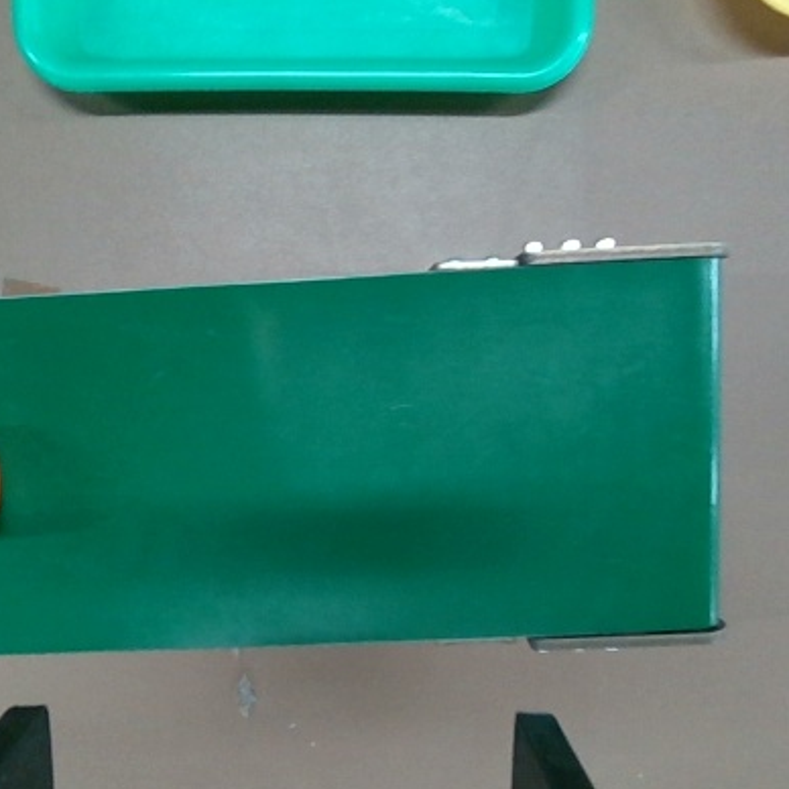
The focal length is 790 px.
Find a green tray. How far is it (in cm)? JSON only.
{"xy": [450, 454], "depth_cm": 31.4}
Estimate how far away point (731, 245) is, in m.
0.365
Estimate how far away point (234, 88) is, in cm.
34.7
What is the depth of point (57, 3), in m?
0.356
